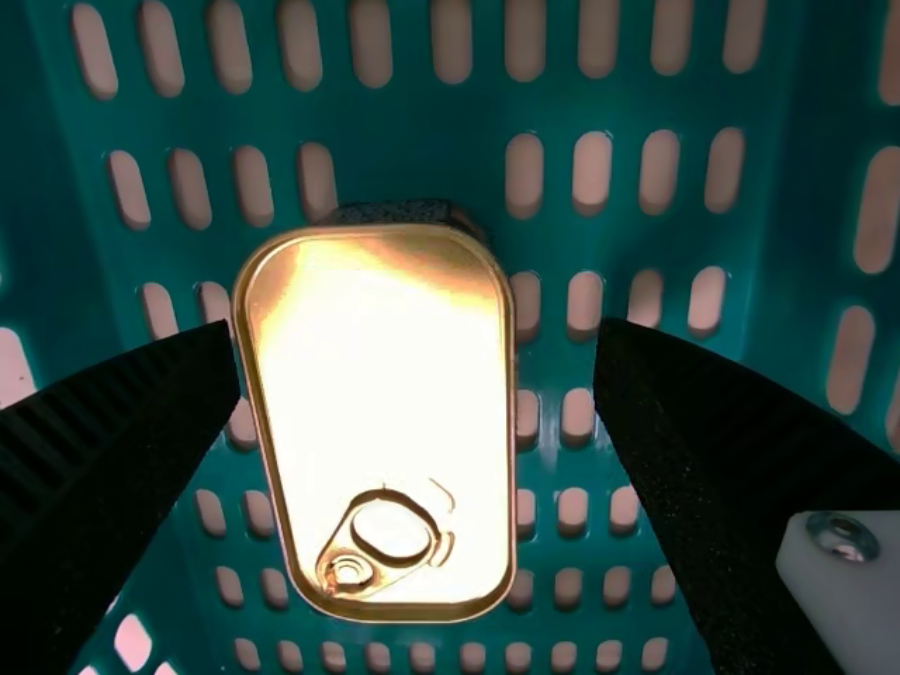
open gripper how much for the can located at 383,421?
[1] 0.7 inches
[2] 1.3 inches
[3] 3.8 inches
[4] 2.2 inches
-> 4
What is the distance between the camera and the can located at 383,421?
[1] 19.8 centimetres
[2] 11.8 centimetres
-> 2
